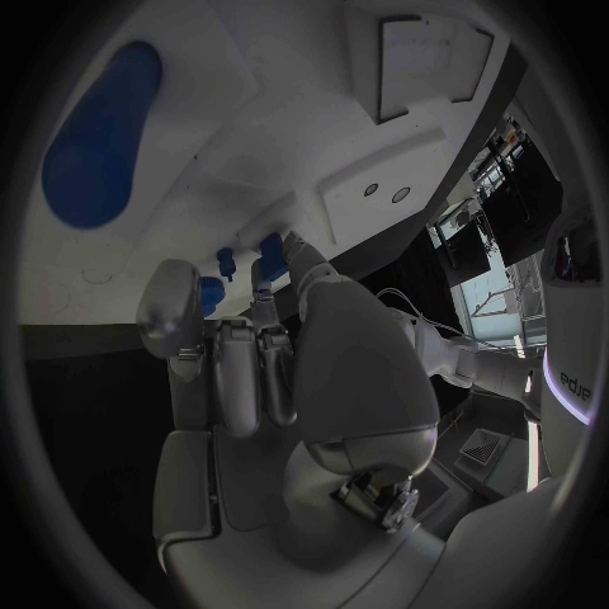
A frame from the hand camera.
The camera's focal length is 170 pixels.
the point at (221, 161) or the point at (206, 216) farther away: the point at (206, 216)
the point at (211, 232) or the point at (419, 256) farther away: the point at (419, 256)
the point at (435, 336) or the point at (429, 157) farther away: the point at (435, 336)
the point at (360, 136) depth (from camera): 79 mm
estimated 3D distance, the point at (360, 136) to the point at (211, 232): 109 mm
